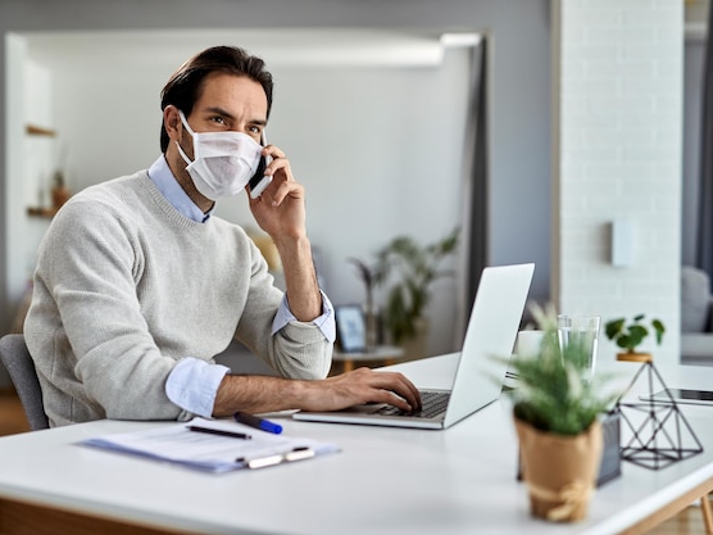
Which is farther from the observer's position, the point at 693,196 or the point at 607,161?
the point at 693,196

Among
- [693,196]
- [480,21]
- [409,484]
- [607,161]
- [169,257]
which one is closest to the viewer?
[409,484]

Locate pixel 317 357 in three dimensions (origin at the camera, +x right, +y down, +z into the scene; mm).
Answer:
(-72, 165, 1945)

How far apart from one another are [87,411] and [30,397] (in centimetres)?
11

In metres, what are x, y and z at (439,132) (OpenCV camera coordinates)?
(0.71, -1.16, 9.12)

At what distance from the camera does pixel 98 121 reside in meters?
9.27

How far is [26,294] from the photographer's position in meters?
7.22

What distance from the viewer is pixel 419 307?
27.4 ft

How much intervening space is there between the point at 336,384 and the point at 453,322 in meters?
7.67

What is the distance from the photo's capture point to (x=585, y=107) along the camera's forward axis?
4.44 m

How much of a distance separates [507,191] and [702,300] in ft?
6.76

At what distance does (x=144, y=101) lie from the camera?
9.28 m

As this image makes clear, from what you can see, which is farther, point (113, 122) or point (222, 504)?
point (113, 122)

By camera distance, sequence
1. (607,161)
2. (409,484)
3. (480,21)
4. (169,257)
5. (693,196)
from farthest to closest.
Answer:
(693,196)
(480,21)
(607,161)
(169,257)
(409,484)

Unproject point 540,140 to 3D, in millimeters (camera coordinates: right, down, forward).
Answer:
(1181, -815, 6795)

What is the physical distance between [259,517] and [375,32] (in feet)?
22.8

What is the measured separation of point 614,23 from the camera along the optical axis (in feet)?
14.4

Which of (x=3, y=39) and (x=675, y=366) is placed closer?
(x=675, y=366)

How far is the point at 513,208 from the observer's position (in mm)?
6883

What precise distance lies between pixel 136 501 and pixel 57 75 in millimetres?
8793

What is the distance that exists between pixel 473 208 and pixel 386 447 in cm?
665

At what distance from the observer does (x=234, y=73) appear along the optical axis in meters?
1.89

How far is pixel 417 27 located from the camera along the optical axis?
267 inches
